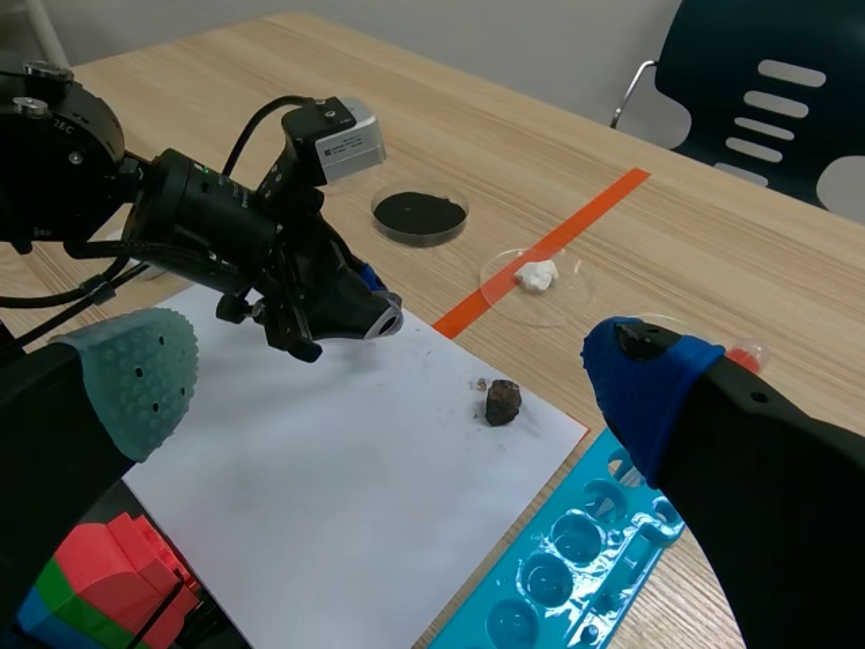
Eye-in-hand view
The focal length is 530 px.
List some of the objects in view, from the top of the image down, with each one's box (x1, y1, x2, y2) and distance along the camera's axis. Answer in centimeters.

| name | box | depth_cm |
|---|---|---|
| black plastic chair | [611, 0, 865, 207] | 98.8 |
| orange tape strip | [434, 169, 650, 339] | 40.9 |
| petri dish | [370, 181, 469, 247] | 49.0 |
| petri dish | [480, 249, 595, 327] | 42.0 |
| white cotton ball | [515, 260, 558, 292] | 42.0 |
| white paper sheet | [126, 287, 585, 649] | 30.0 |
| dark brown rock | [485, 380, 522, 426] | 33.0 |
| blue plastic tray | [430, 430, 684, 649] | 25.8 |
| red plastic block | [107, 514, 199, 615] | 26.1 |
| red plastic block | [54, 523, 184, 649] | 24.0 |

